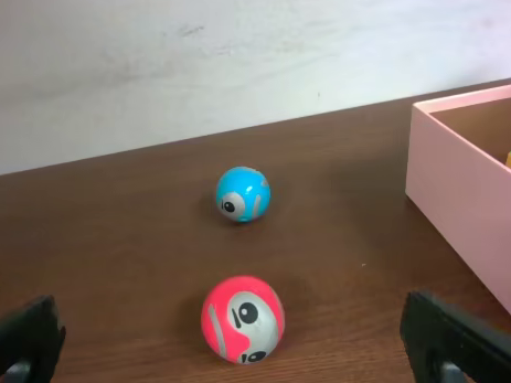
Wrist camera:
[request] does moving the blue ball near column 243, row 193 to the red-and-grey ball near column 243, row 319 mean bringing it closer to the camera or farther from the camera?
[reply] closer
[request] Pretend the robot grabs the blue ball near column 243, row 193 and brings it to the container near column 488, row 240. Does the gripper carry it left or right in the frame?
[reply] right
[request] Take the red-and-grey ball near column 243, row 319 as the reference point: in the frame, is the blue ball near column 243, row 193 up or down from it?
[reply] up
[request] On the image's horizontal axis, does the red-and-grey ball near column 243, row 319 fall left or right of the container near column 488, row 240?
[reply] left
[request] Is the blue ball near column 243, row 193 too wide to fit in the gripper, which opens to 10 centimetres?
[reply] nope
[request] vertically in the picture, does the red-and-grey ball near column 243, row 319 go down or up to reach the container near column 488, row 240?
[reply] up
